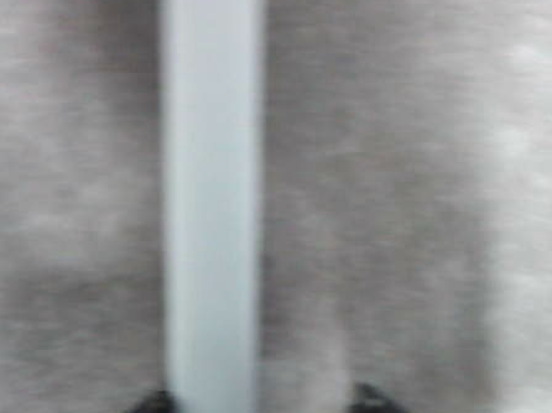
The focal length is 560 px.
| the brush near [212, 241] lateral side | left |
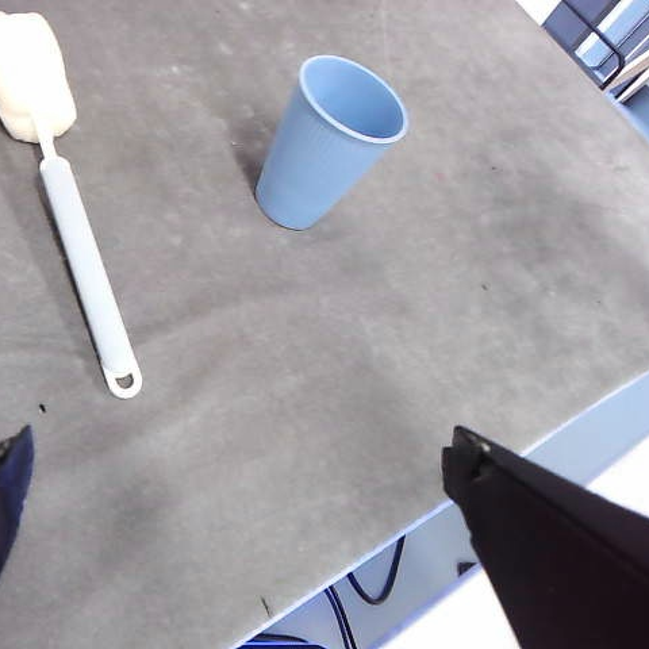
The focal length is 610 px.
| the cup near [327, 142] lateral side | right |
